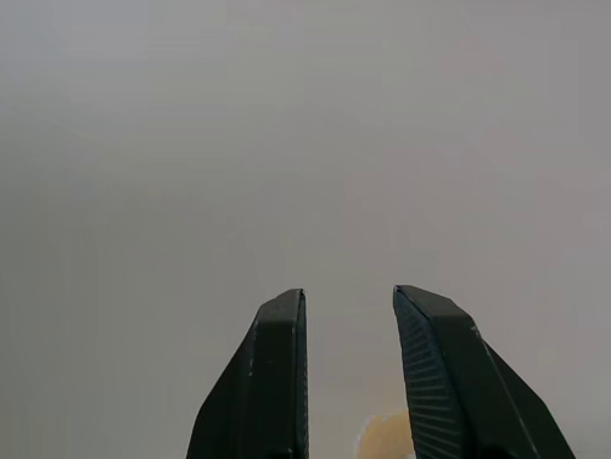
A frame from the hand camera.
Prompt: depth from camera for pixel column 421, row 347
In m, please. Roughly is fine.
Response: Looks like 0.08 m.

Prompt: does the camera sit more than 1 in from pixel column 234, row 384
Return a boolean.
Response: True

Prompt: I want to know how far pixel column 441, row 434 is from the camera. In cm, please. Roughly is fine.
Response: Pixel column 441, row 434 sits about 7 cm away.

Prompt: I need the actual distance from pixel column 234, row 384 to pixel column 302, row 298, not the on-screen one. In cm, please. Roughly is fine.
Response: Roughly 3 cm in a straight line.

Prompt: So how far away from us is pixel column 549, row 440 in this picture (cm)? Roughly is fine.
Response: Pixel column 549, row 440 sits about 6 cm away.

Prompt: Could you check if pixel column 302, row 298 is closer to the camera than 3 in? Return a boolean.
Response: False

